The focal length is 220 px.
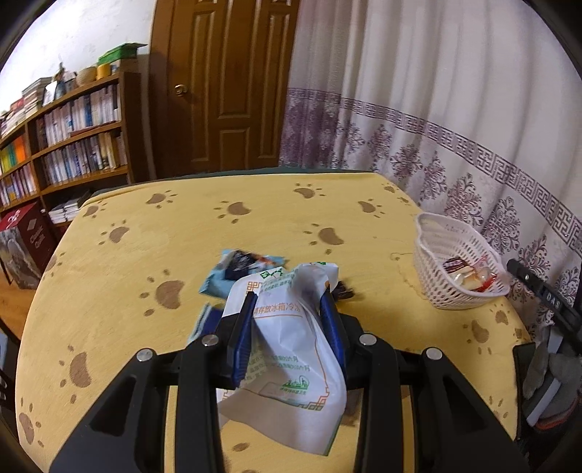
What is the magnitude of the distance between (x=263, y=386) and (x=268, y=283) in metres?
0.052

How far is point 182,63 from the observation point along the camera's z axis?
0.837 m

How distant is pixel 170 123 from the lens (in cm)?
104.9

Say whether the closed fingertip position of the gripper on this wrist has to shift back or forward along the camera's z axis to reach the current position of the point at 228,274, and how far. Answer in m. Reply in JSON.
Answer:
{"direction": "forward", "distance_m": 0.085}

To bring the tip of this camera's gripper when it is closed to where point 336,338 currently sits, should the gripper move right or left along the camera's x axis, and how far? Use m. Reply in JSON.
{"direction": "right", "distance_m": 0.018}

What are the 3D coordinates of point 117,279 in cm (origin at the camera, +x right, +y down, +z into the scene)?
(-23.6, 5.4, 23.9)

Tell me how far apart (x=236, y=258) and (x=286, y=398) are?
0.641 ft

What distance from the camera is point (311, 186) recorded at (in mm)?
483

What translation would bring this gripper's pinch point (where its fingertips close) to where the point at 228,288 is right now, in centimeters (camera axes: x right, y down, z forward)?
(-5.9, 1.3, 8.3)

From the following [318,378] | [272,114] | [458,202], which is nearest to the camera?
[318,378]

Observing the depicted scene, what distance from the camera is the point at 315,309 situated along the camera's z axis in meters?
0.101

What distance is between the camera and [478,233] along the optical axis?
0.294m

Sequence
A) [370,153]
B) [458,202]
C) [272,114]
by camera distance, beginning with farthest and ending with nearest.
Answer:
1. [272,114]
2. [370,153]
3. [458,202]

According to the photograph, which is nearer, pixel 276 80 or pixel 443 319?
pixel 443 319

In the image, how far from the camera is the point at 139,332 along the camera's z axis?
0.193 metres

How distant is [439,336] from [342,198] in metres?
0.330

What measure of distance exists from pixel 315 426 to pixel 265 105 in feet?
4.565

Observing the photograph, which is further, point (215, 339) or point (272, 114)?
point (272, 114)

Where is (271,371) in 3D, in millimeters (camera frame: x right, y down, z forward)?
(-7, 56, 83)

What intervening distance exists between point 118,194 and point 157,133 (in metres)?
0.938

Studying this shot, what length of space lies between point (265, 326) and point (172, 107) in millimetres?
1371

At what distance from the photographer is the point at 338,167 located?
3.161 ft

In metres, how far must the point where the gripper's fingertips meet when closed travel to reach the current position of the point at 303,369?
0.057

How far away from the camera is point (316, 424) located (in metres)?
0.063

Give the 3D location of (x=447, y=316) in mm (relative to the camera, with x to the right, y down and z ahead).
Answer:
(229, 110, 249)

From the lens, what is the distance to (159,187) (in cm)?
42.7

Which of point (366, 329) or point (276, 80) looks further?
point (276, 80)
